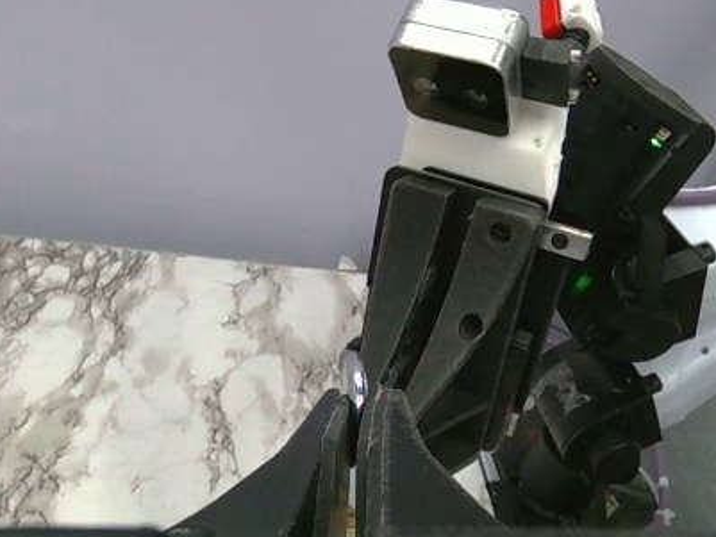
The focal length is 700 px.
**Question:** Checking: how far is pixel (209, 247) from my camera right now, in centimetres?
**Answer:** The depth is 70.9 cm.

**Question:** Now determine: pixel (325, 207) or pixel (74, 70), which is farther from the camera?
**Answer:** I'd go with pixel (325, 207).

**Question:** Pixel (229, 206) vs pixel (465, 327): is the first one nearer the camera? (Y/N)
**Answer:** N

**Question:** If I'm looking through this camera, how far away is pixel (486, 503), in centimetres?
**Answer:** Roughly 51.4 cm.

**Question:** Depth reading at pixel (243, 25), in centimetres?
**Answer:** The camera is 58.4 cm from pixel (243, 25).

